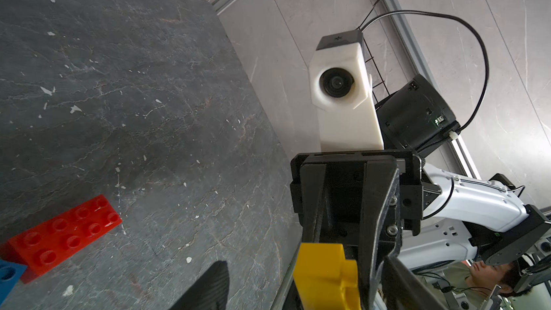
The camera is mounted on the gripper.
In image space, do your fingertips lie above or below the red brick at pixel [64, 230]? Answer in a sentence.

In the 2D image, the fingertips are below the red brick at pixel [64, 230].

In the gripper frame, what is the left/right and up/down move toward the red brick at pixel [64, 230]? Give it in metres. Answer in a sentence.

The in-plane displacement from the gripper axis to the red brick at pixel [64, 230] amounts to 0.193 m left and 0.045 m down.

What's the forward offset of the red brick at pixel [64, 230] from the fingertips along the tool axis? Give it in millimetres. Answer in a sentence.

Along the gripper's pointing direction, the red brick at pixel [64, 230] lies ahead of the fingertips by 67 mm.

